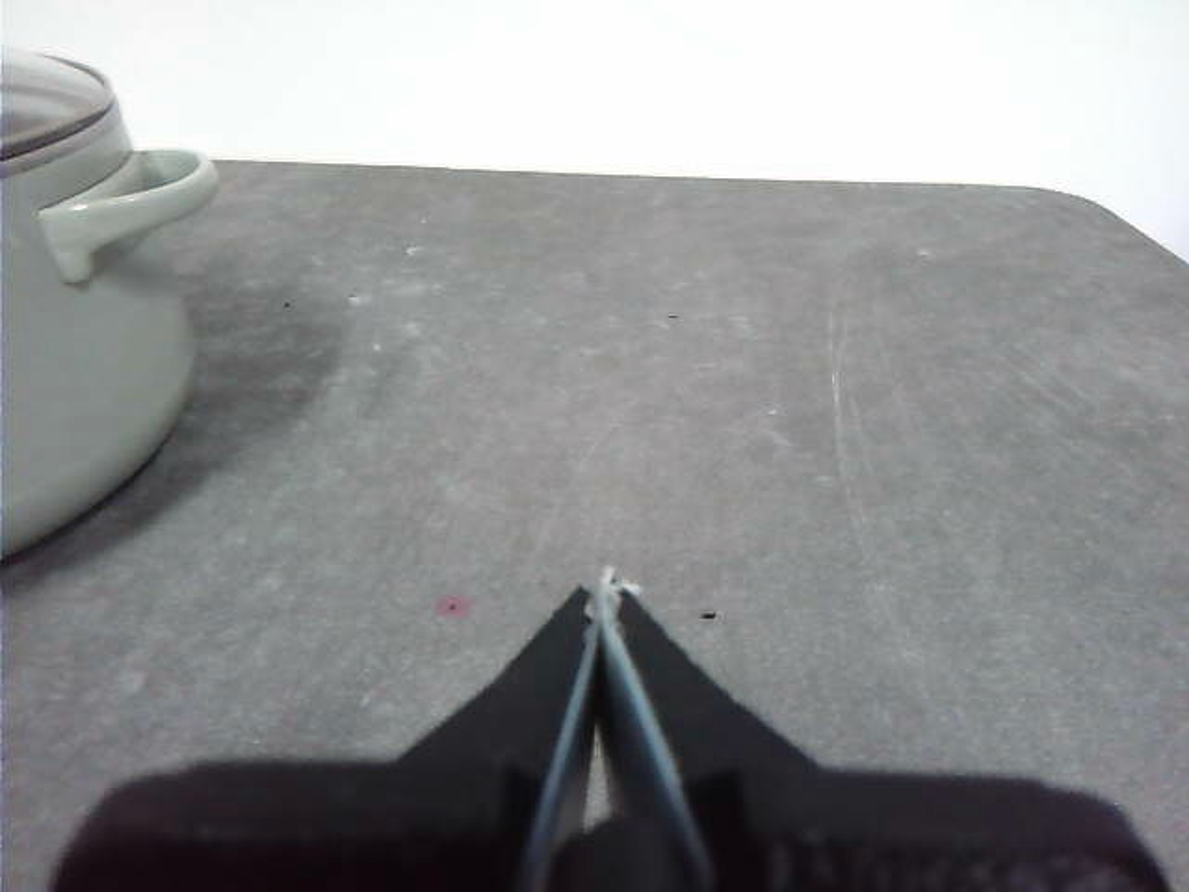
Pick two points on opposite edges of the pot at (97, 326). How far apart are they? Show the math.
Real span ≈ 14.9 cm
Opposite edges: (108, 86), (108, 491)
Span in the image = 491 - 86 = 405 px
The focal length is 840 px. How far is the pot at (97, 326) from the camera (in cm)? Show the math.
Depth = focal length × real span / span in the image = 840 × 14.9 / 405 = 30.9 cm
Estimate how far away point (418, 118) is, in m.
0.679
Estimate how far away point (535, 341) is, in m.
0.461
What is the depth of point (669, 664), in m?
0.100
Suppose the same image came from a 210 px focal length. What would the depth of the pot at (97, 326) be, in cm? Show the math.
Depth = focal length × real span / span in the image = 210 × 14.9 / 405 = 7.7 cm
